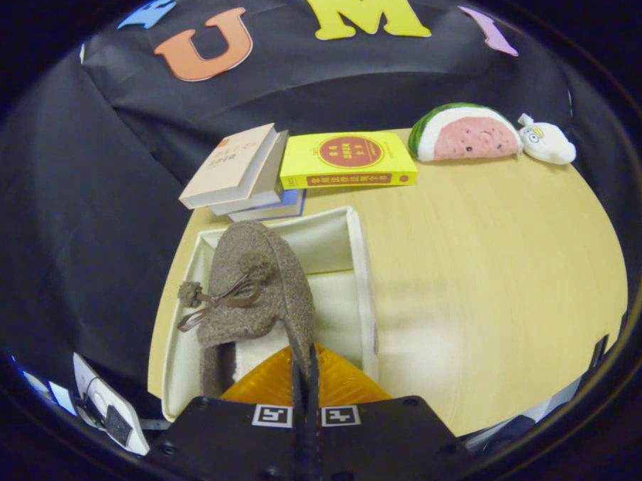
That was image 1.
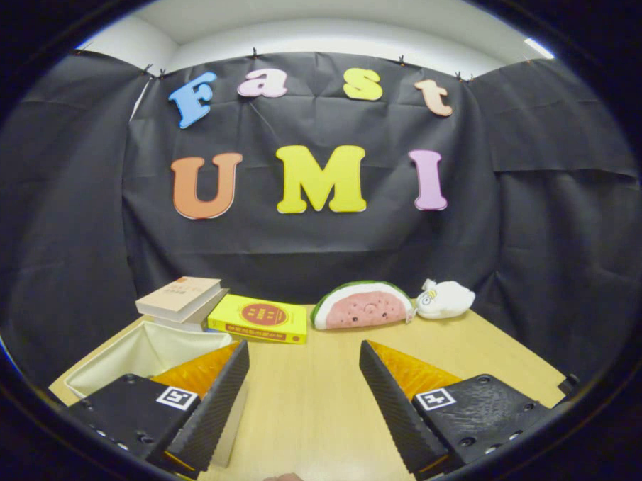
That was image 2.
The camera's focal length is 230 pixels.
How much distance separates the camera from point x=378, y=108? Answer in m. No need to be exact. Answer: 0.87
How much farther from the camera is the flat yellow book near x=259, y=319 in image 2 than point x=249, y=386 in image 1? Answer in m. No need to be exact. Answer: 0.48
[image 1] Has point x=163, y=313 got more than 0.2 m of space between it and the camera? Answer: Yep
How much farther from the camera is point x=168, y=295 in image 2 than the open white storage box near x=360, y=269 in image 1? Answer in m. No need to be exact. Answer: 0.37
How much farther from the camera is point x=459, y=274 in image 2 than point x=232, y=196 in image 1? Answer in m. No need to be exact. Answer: 0.57
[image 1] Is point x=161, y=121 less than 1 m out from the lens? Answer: Yep
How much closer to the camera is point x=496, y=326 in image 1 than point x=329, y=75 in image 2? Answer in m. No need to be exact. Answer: 0.60
